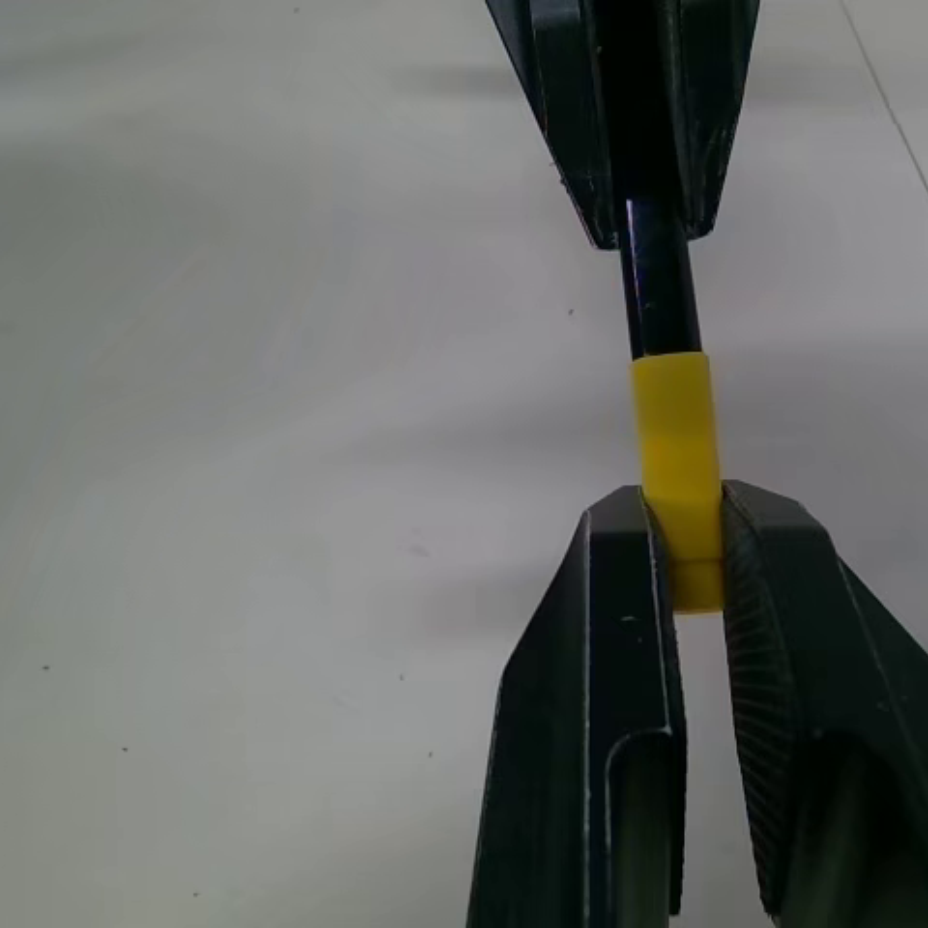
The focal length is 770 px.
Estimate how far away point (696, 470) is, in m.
0.092
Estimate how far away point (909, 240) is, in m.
0.272
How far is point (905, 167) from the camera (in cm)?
28.9
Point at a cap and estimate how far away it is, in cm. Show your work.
Pixel: (673, 474)
Edge pixels: (668, 355), (695, 611)
Apparent size = sqrt((695 - 668)^2 + (611 - 355)^2) = 257 px
True size: about 3.1 cm
Depth = focal length * true size / apparent size = 770 * 3.1 / 257 = 9.3 cm
